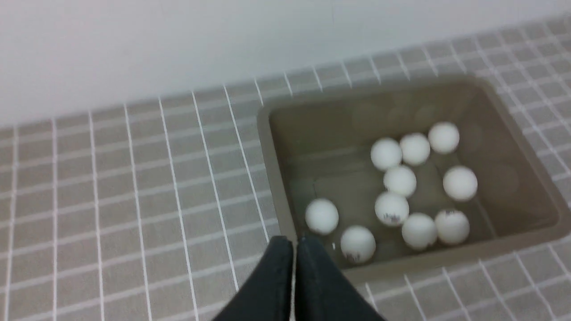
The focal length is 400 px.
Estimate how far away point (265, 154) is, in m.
0.459
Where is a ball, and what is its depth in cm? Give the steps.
Position in the image: (461, 181)
Edge pixels: (460, 166), (460, 201)
Size in pixels = 201 - 166 = 35 px
Physical size ~ 4.7 cm
Depth = focal length * physical size / size in pixels = 400 * 4.7 / 35 = 53.7 cm
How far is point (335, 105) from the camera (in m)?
0.490
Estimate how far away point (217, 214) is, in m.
0.512
